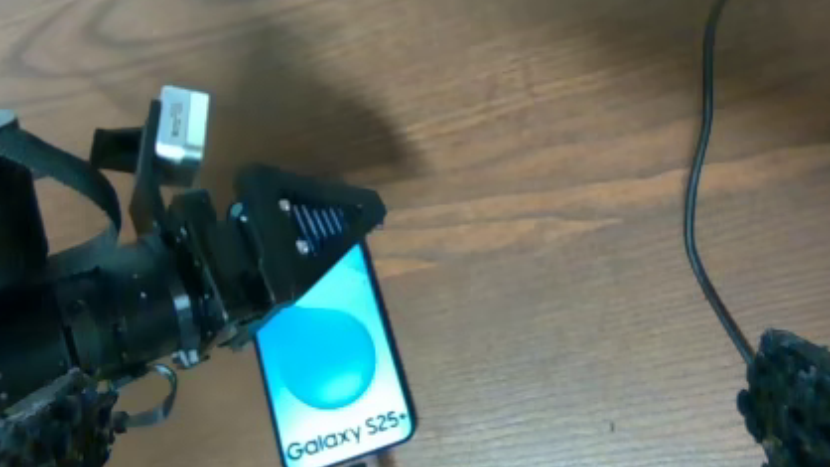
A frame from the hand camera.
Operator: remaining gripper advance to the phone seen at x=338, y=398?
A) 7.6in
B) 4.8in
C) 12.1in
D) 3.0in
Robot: A
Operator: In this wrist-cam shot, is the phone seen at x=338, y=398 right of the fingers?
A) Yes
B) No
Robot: B
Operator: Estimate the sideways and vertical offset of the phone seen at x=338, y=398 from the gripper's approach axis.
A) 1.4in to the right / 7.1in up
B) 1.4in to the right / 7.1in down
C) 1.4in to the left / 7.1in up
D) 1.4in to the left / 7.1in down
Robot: D
